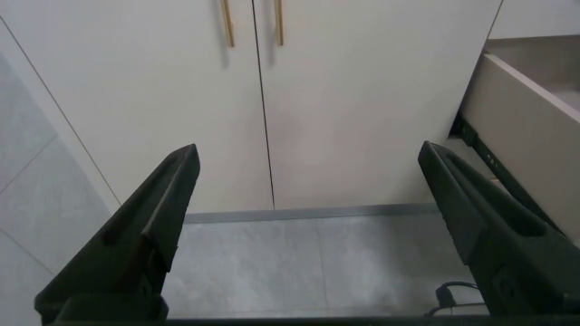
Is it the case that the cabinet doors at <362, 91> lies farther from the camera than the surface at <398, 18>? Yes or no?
yes

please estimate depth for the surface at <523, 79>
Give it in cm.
That's 46.7 cm.

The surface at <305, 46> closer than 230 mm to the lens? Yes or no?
no

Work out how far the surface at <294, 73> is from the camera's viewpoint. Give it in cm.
It's roughly 53.6 cm from the lens.

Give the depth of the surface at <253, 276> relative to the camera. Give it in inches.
I'd say 31.4 in.

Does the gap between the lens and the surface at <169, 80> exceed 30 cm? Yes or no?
yes

